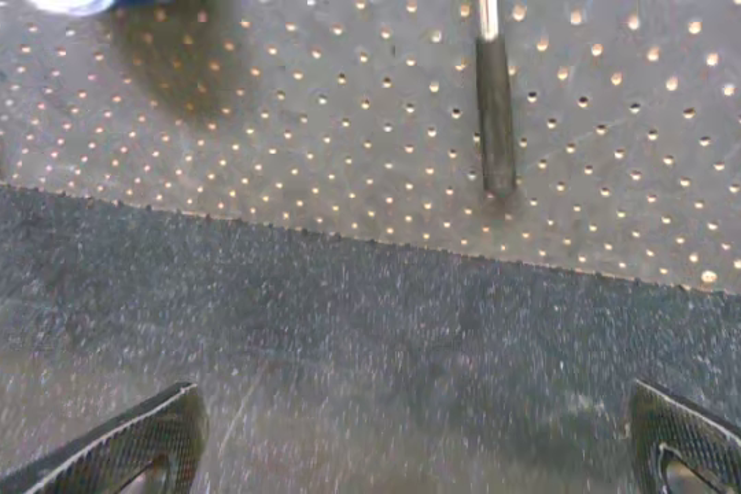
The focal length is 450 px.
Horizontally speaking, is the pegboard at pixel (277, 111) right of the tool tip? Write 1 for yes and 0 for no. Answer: 0
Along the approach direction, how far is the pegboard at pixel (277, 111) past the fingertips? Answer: The approach-axis offset between the TCP and the pegboard at pixel (277, 111) is 20.3 cm.
